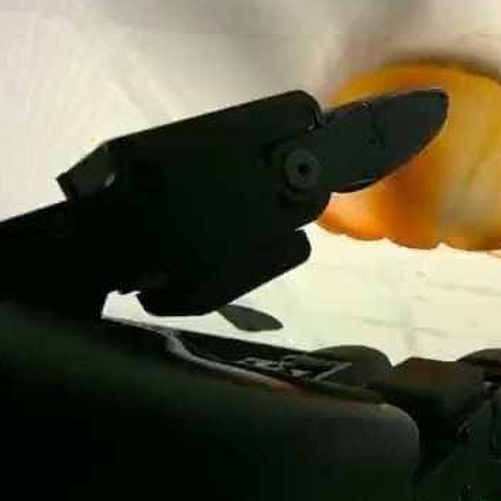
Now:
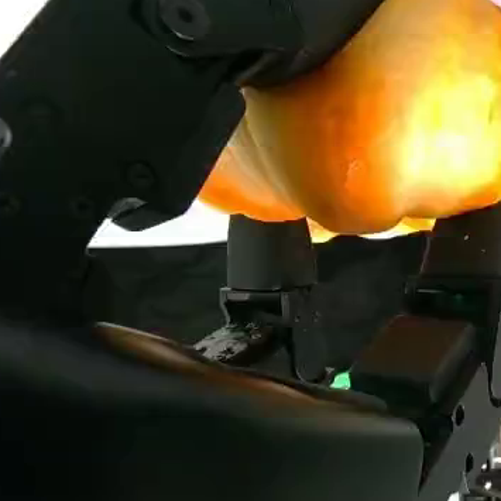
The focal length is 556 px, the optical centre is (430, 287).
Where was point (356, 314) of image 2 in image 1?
out of view
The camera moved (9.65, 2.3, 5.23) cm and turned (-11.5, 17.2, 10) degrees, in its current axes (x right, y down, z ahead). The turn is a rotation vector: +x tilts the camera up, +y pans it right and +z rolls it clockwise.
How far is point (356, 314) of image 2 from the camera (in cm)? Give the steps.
Match in image 1: out of view, so can't triangulate
Depth by eye: about 78.0 cm
